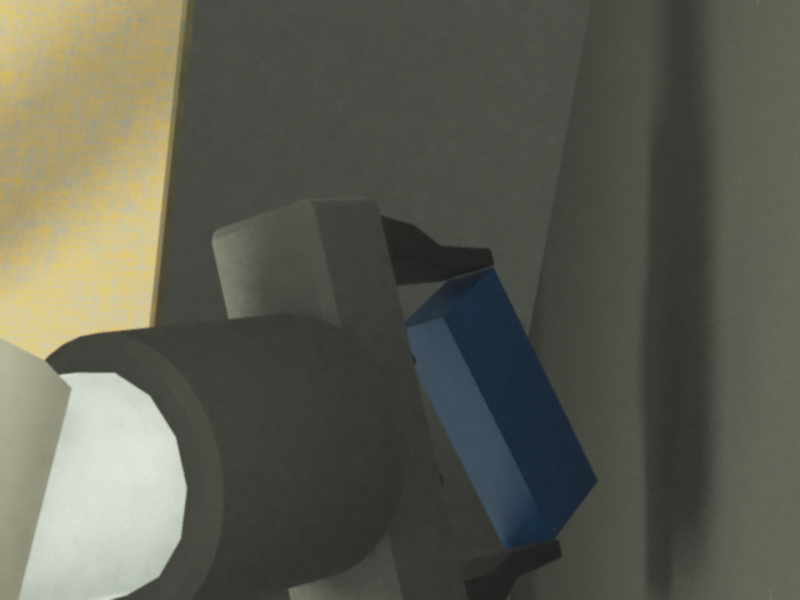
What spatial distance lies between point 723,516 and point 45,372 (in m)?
0.181

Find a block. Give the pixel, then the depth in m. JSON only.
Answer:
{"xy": [499, 409], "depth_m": 0.603}

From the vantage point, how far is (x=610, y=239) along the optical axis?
84.8 cm

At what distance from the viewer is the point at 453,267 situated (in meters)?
0.598

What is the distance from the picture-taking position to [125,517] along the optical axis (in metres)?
0.450

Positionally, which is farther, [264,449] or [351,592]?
[351,592]

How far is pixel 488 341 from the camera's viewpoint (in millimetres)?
606

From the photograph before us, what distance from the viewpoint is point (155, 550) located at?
0.462 metres

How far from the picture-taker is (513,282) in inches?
63.47

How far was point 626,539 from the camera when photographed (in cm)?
72.9

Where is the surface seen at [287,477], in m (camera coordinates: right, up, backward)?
(-0.027, -0.042, -0.481)

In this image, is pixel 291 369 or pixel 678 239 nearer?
pixel 291 369

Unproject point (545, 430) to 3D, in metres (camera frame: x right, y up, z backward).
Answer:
(0.045, -0.040, -0.619)

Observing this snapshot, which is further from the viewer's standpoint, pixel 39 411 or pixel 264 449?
pixel 264 449

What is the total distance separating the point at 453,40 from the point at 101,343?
4.080ft

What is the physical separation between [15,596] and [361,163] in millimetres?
1247

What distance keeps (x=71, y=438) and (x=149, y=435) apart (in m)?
0.023

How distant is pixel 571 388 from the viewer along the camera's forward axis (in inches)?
40.14
